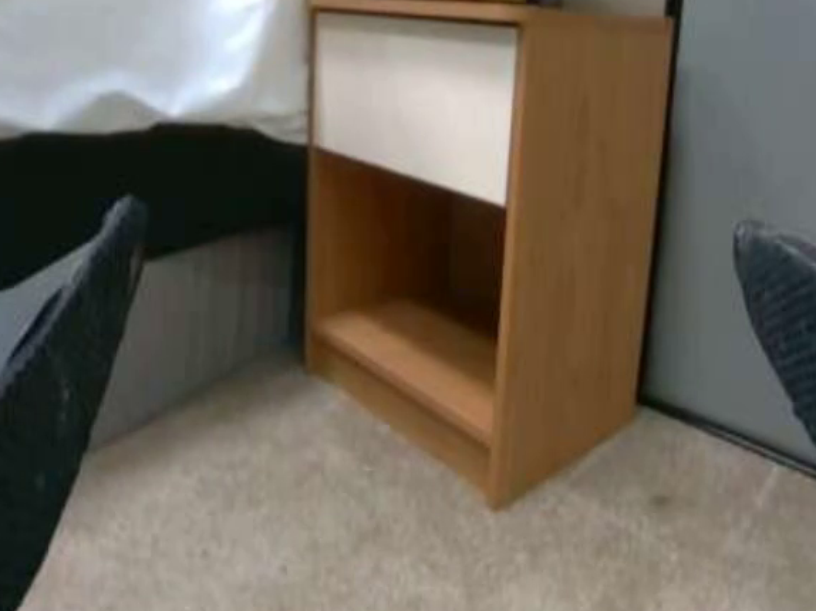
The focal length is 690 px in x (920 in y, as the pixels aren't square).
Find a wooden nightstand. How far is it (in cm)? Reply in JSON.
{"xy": [486, 138], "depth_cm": 74.3}
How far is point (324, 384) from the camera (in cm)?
103.3
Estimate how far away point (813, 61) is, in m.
0.81
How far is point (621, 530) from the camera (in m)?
0.78
